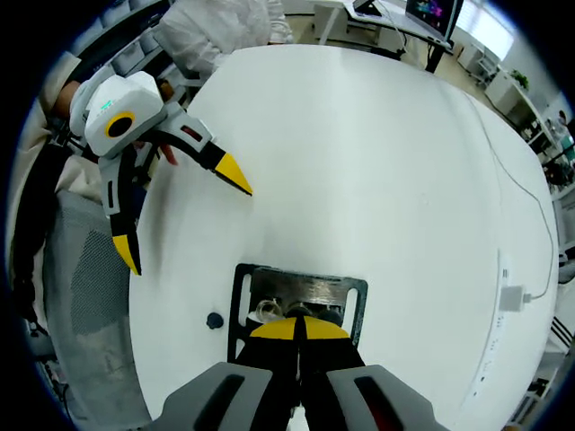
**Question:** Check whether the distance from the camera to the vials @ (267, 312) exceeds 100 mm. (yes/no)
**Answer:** Yes.

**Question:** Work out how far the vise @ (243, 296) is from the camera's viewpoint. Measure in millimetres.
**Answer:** 185 mm or so.

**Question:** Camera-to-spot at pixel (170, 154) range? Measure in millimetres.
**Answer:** The depth is 191 mm.

